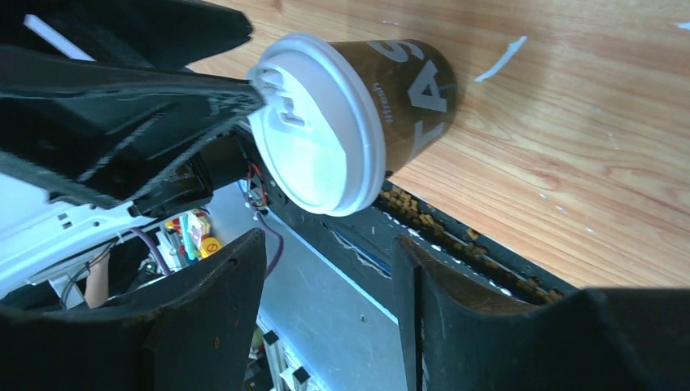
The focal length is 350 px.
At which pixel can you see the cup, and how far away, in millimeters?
[382,107], 157 millimeters

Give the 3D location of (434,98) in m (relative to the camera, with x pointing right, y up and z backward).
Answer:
(0.050, 0.051, -0.187)

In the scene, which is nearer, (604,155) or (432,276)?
(432,276)

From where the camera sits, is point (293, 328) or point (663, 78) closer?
point (663, 78)

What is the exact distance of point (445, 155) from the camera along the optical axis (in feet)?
0.769

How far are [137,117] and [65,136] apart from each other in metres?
0.028

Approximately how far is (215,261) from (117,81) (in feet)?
0.252

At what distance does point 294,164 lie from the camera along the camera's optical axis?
0.570 ft

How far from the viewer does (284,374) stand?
0.801 metres

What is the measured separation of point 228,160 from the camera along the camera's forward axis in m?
0.446

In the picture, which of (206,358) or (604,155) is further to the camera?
(604,155)

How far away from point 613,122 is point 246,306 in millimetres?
174

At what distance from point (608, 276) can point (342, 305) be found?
0.314 meters

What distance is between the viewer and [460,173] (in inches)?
9.11

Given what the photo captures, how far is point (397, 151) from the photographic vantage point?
0.171 meters

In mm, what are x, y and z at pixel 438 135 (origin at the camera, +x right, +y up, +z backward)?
(58, 34, -208)

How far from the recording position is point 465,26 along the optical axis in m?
0.189

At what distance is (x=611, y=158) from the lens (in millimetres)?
162
